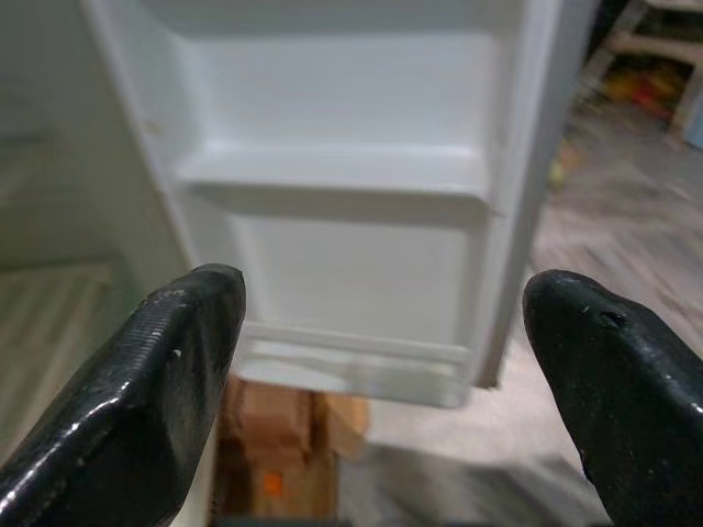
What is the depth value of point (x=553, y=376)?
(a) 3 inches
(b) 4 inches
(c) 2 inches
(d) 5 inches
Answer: (b) 4 inches
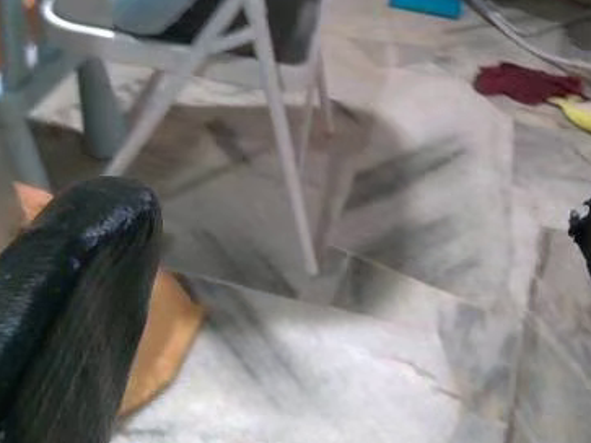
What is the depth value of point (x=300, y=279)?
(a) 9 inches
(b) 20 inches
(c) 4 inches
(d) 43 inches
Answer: (d) 43 inches
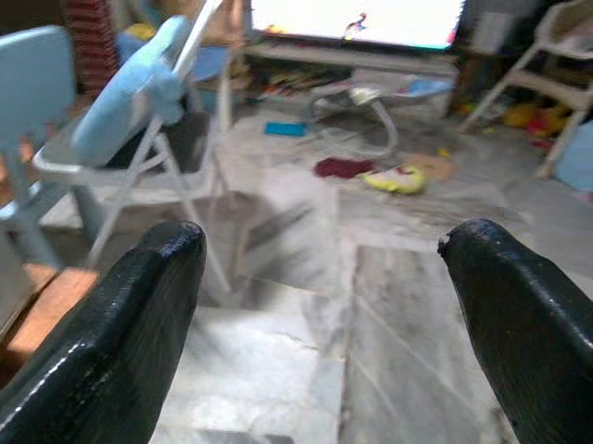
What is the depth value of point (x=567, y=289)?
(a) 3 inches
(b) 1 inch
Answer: (a) 3 inches
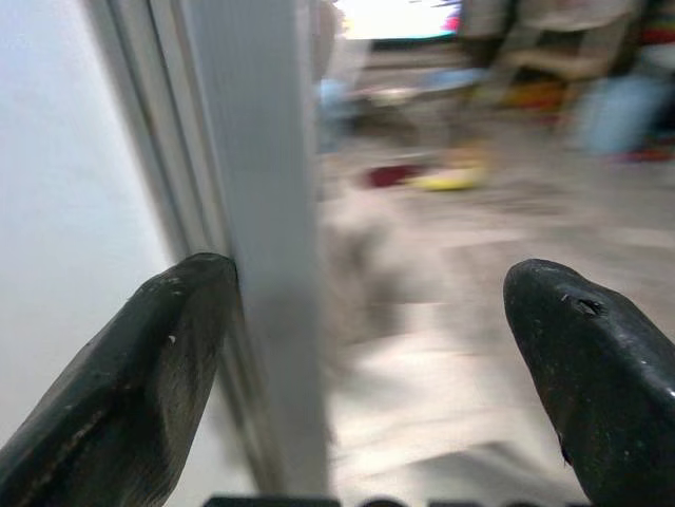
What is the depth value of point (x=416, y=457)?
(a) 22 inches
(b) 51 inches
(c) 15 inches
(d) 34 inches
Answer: (d) 34 inches
